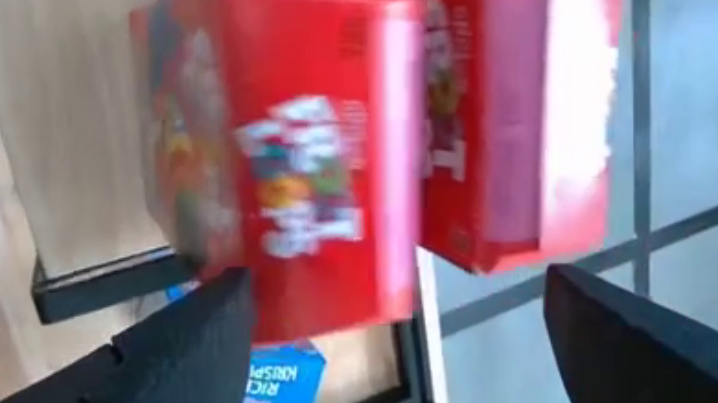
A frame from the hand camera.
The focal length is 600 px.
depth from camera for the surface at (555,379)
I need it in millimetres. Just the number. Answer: 1880
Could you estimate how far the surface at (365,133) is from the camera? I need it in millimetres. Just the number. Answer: 112
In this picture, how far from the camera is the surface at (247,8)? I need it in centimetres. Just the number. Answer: 9.9
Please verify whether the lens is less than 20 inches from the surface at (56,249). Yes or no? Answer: Yes.
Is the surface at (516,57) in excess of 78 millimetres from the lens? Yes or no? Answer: Yes.
